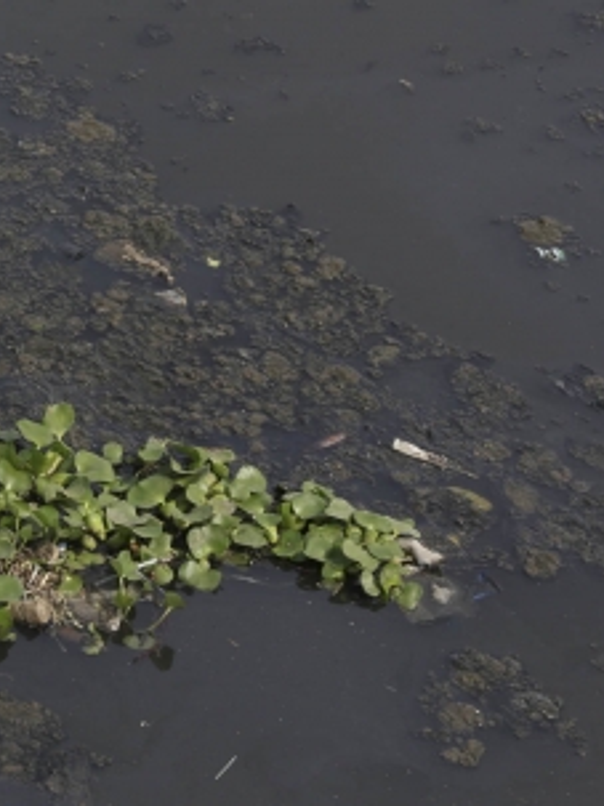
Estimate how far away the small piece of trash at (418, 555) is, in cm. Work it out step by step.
Opposite edges: (399, 541), (439, 566)
Actual span ≈ 9.9 cm
Apparent span = sqrt((439 - 399)^2 + (566 - 541)^2) = 47 px
Focal length ≈ 1700 px
Depth = focal length * actual span / apparent span = 1700 * 9.9 / 47 = 358.1 cm
